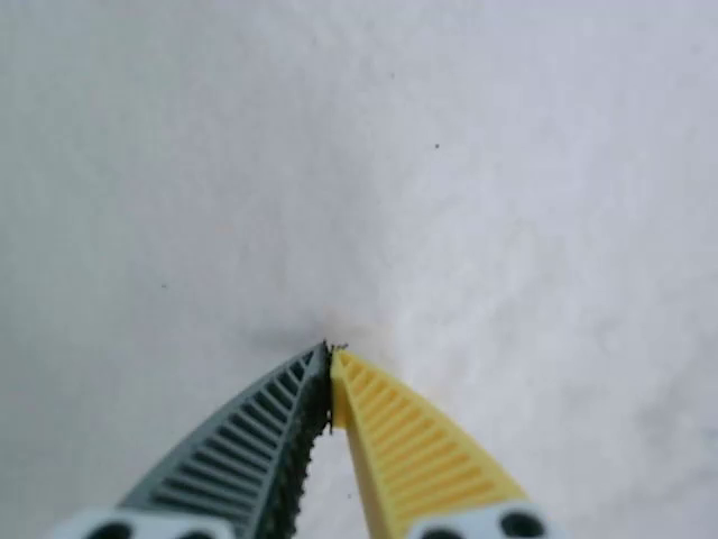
Guess how far pixel (617, 407) is from the lens. -> 131 millimetres
In this picture, how far from the camera is pixel (230, 220)? -> 121 millimetres
What's the depth of pixel (49, 468) in this frame? -> 129 millimetres
Depth estimate for pixel (456, 262), please. -> 124 millimetres
Where along the depth axis is pixel (494, 235), counting from the camera? -> 123 millimetres
